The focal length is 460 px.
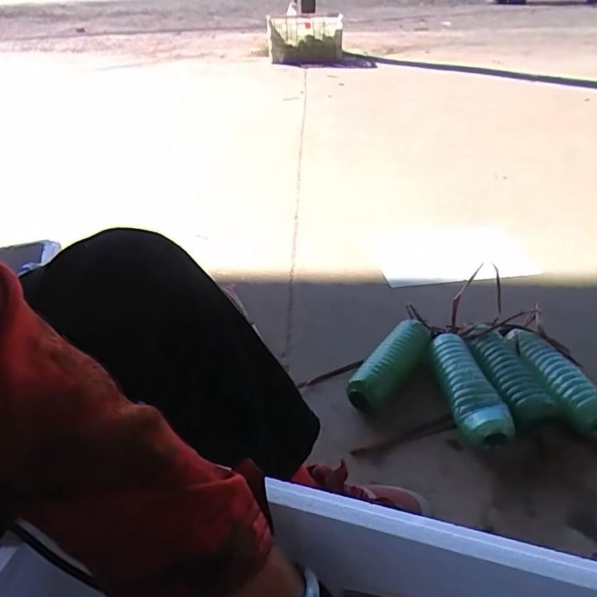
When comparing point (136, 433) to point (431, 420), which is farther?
point (431, 420)

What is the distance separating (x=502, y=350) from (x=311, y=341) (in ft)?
1.167

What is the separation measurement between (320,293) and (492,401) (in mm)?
463

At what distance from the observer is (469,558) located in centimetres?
28.3

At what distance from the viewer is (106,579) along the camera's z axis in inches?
10.15

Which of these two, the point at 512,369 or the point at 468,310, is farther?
the point at 468,310

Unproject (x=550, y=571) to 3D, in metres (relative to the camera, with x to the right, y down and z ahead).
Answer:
(0.148, 0.161, 0.270)

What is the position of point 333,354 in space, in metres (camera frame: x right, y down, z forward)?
(0.069, 0.109, 0.899)

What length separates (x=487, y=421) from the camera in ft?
2.252

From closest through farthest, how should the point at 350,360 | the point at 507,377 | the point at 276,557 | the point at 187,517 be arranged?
the point at 187,517 → the point at 276,557 → the point at 507,377 → the point at 350,360

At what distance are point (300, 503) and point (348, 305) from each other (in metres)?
0.737

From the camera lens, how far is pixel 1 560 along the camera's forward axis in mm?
281

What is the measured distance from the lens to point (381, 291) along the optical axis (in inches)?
42.20

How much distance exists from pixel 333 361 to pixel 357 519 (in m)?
0.589

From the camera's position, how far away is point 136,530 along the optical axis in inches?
9.24

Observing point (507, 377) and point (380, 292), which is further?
point (380, 292)

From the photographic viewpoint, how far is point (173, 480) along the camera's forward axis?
24.7cm

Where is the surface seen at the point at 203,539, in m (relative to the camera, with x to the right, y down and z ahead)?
(-0.051, 0.129, 0.245)

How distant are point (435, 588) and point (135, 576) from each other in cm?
19.6

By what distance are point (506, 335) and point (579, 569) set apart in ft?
2.053

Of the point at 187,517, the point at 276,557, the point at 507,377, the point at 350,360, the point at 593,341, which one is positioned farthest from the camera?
the point at 593,341

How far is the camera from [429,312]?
3.621 ft

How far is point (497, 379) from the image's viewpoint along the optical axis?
2.533 ft
